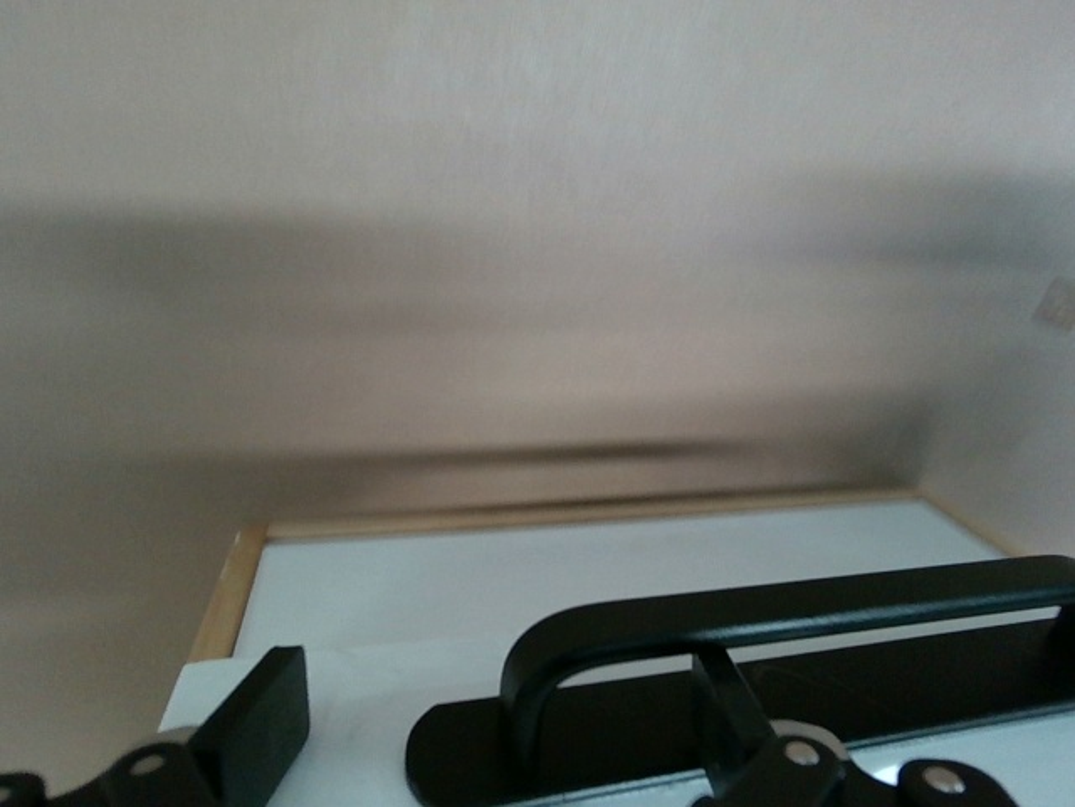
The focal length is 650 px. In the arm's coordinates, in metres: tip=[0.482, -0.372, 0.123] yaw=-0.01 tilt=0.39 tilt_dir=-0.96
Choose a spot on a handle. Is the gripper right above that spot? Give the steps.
Handle: pixel (576, 639)
Going straight down, the gripper lands at: (501, 657)
Error right in the image: about 0.009 m
Error up in the image: about 0.037 m
Image right, in the arm's axes = (cos(yaw), sin(yaw)) = (cos(-0.01), sin(-0.01)) = (1.000, -0.010)
Image up, in the arm's axes = (-sin(yaw), cos(yaw)) = (0.010, 1.000)
Move = error right * image right + error up * image up = 0.009 * (1.000, -0.010) + 0.037 * (0.010, 1.000) = (0.009, 0.037) m
Target = tip + move = (0.482, -0.372) + (0.009, 0.037) = (0.491, -0.335) m
Distance to move = sqrt(0.009^2 + 0.037^2) = 0.038 m
Lined up (within 0.02 m)? 0.038 >= 0.02, so no
